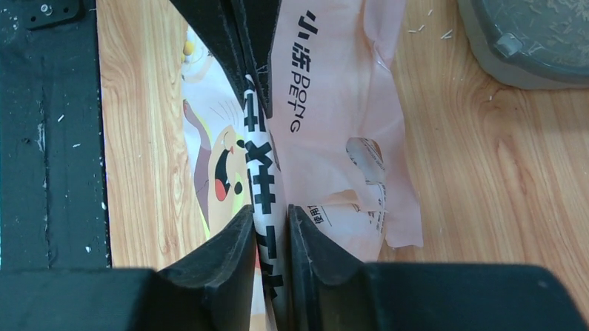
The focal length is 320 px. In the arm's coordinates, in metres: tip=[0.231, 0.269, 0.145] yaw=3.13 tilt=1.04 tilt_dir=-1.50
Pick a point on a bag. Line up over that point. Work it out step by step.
Bag: at (313, 157)
Going straight down, the gripper lands at: (286, 220)
Offset right in the image ≈ 0.026 m
Offset up in the image ≈ 0.027 m
Image right, in the arm's axes = (cos(yaw), sin(yaw)) = (cos(3.13), sin(3.13)) = (-1.000, 0.012)
Image up, in the arm's axes = (-sin(yaw), cos(yaw)) = (-0.012, -1.000)
Move = offset right × image right + offset up × image up = 0.026 × (-1.000, 0.012) + 0.027 × (-0.012, -1.000) = (-0.026, -0.027) m
Target = tip + move = (0.231, 0.269) + (-0.026, -0.027) = (0.205, 0.242) m
Distance to move = √((-0.026)² + (-0.027)²) = 0.037 m
Lined up to begin with (within 0.02 m)? 0.037 ≥ 0.02, so no
